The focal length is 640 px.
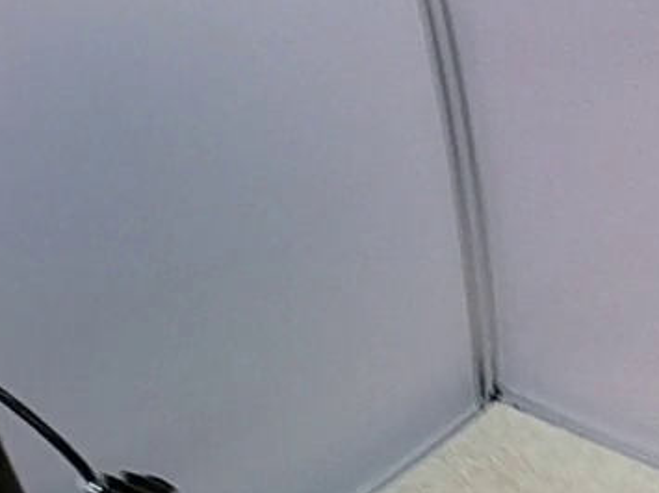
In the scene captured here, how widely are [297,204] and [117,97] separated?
23.6 cm

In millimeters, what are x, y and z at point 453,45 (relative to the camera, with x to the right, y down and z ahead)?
(164, -257, 781)

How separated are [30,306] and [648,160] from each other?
646mm

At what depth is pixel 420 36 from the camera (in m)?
0.79

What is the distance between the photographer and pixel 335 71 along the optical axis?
2.333 ft

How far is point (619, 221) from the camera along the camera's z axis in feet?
2.25

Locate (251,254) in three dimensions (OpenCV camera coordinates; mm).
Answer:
(-83, 9, 674)

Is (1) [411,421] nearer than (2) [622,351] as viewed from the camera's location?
No

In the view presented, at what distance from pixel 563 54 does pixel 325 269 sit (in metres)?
0.37

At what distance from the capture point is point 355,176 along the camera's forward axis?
74.9cm

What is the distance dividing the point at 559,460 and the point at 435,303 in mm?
275

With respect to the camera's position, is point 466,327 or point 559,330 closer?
point 559,330

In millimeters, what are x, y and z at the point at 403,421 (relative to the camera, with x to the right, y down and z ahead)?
(107, 244, 863)

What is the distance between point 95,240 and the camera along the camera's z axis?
565 mm

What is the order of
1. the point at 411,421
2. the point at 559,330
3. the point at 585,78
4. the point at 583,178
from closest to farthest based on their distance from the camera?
1. the point at 585,78
2. the point at 583,178
3. the point at 559,330
4. the point at 411,421

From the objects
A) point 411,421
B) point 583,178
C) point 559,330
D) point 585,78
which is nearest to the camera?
point 585,78

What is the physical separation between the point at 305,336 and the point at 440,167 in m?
0.29

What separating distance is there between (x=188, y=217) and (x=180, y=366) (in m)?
0.15

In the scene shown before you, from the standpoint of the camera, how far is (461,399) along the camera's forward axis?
36.85 inches

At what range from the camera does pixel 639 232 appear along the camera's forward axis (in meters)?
0.67

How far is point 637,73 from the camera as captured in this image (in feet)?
1.97

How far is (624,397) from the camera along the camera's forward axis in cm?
75.8
